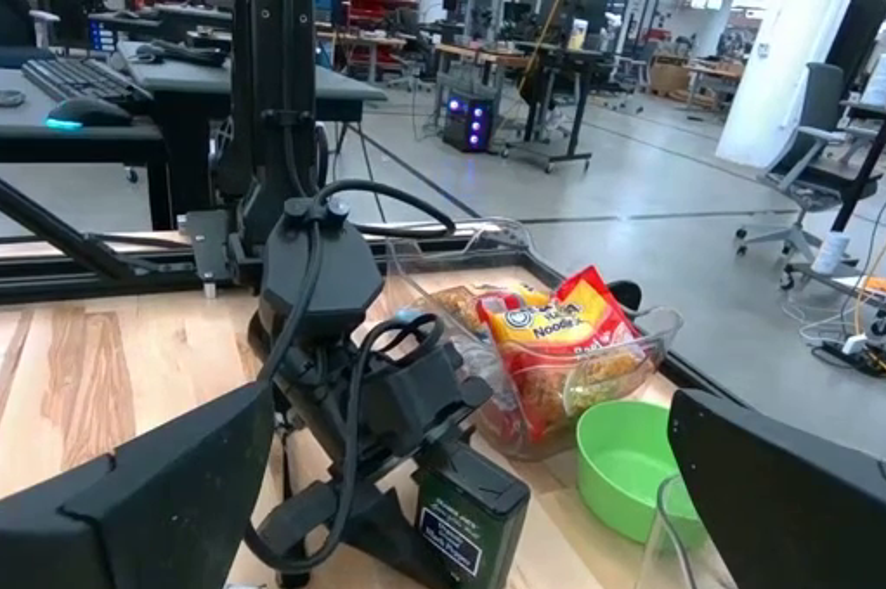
How far apart sideways are the gripper tips and the bowl seen at (x=625, y=456), and in what direction (m)? -> 0.150 to the right
Wrist camera view: which way, up or down, to aim the gripper at the bowl seen at (x=625, y=456)? -> down
What's the z-distance of the bowl seen at (x=625, y=456) from the camera (m)? Leave out the unit. -> 0.452
